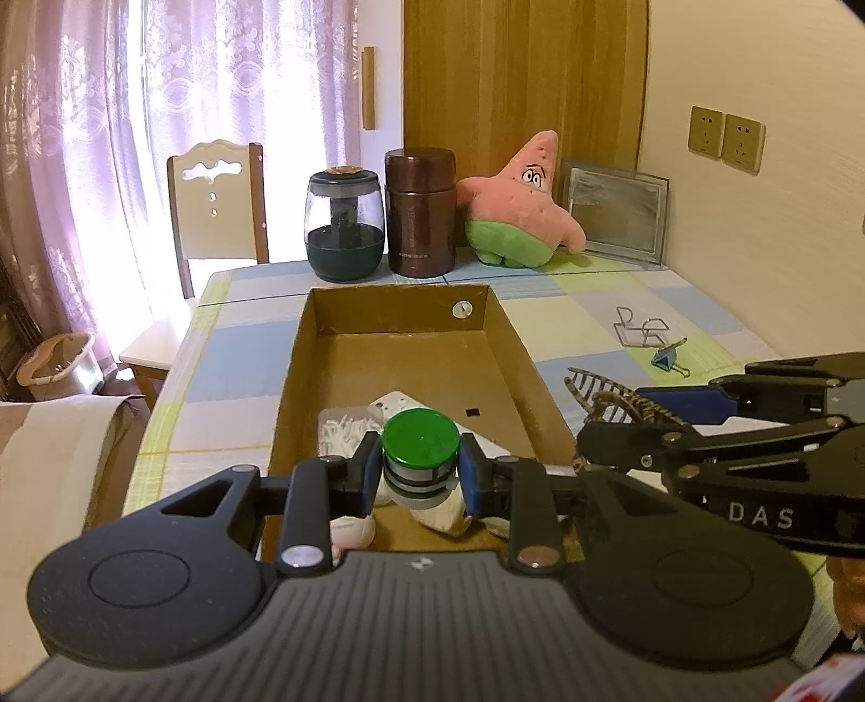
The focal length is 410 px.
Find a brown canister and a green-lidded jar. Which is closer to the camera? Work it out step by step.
Brown canister: pixel (419, 176), depth ~ 55.5 cm
Green-lidded jar: pixel (419, 439), depth ~ 14.4 cm
Compare the depths: 14.4 < 55.5
Closer: green-lidded jar
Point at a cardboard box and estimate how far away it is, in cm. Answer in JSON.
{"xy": [371, 342], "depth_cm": 47.8}
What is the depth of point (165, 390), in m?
0.391
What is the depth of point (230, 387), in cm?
40.1
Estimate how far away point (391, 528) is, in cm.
27.9
